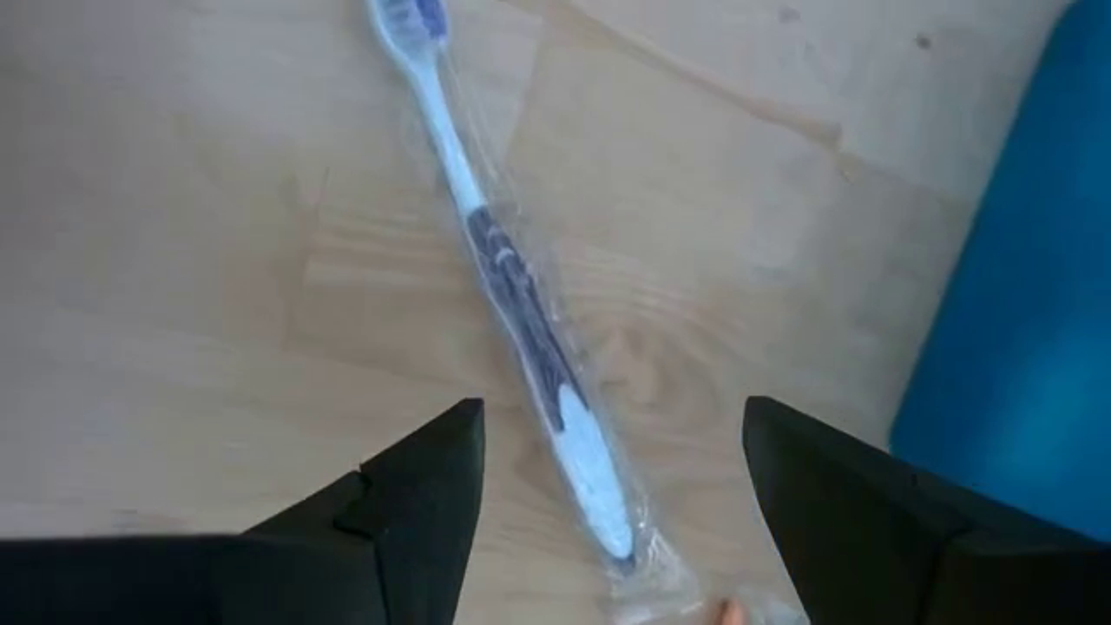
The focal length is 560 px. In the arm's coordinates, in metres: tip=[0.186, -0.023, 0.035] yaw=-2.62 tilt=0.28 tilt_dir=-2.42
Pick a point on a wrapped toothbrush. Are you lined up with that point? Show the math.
Wrapped toothbrush: pixel (512, 285)
Spot straight below the gripper: (558, 351)
Gap right in the picture: about -0.011 m
Gap up in the picture: about 0.018 m
Picture right, in the arm's axes = (cos(yaw), sin(yaw)) = (cos(-2.62), sin(-2.62)) = (-0.867, -0.498)
Picture up, in the arm's axes = (-sin(yaw), cos(yaw)) = (0.498, -0.867)
Move = gap right * picture right + gap up * picture up = -0.011 * (-0.867, -0.498) + 0.018 * (0.498, -0.867) = (0.019, -0.010) m
New position = tip + move = (0.186, -0.023) + (0.019, -0.010) = (0.205, -0.033) m
Length of the move = sqrt(0.019^2 + (-0.010)^2) = 0.021 m
Lined up (within 0.02 m)? 0.021 >= 0.02, so no
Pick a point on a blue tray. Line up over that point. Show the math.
Blue tray: pixel (1042, 261)
Spot straight below the gripper: (558, 351)
Gap right in the picture: about 0.141 m
Gap up in the picture: about 0.018 m
Picture right, in the arm's axes = (cos(yaw), sin(yaw)) = (cos(-2.62), sin(-2.62)) = (-0.867, -0.498)
Picture up, in the arm's axes = (-sin(yaw), cos(yaw)) = (0.498, -0.867)
Move = gap right * picture right + gap up * picture up = 0.141 * (-0.867, -0.498) + 0.018 * (0.498, -0.867) = (-0.113, -0.086) m
New position = tip + move = (0.186, -0.023) + (-0.113, -0.086) = (0.073, -0.109) m
Length of the move = sqrt((-0.113)^2 + (-0.086)^2) = 0.142 m
Lined up to begin with (within 0.02 m)? 0.142 >= 0.02, so no
